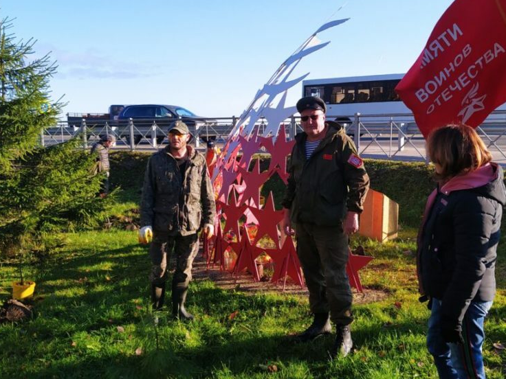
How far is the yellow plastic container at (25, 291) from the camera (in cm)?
492.2
